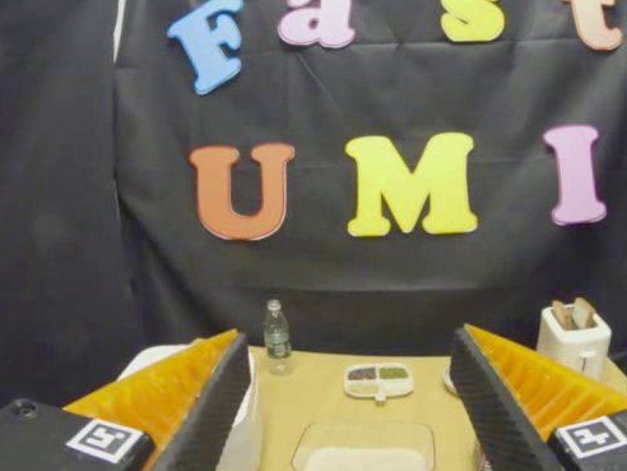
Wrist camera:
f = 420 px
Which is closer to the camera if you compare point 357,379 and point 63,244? point 357,379
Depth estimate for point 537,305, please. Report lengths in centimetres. around 104.6 cm
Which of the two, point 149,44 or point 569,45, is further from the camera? point 149,44
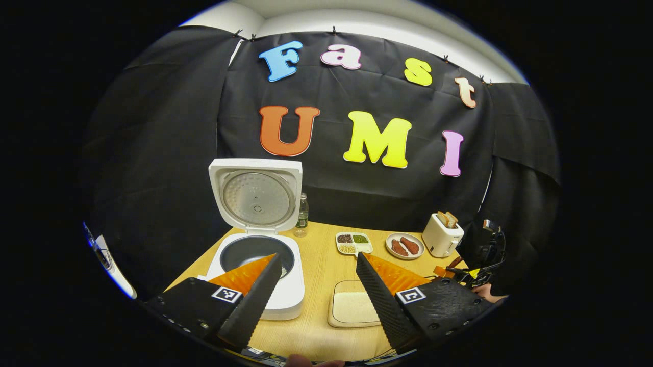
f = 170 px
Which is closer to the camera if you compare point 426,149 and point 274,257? point 274,257
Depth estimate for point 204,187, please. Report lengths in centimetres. around 70.0 cm
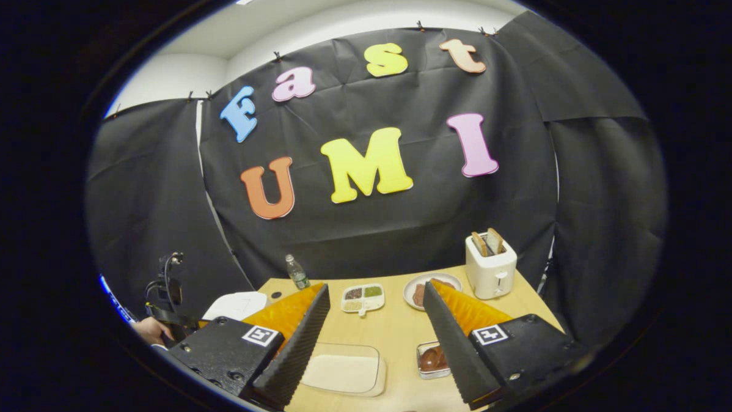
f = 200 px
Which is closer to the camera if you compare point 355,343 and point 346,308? point 355,343
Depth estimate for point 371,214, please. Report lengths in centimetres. around 84.8 cm
